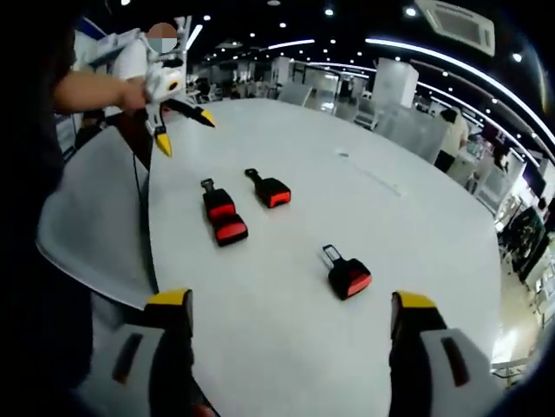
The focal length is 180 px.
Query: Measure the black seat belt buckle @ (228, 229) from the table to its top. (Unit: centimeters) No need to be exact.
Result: 3 centimetres
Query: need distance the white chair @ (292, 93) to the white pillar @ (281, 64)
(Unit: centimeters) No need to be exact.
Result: 494 centimetres
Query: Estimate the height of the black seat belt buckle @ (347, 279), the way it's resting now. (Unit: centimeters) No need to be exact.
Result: 3 centimetres
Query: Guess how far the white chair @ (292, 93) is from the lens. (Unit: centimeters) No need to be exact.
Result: 163 centimetres
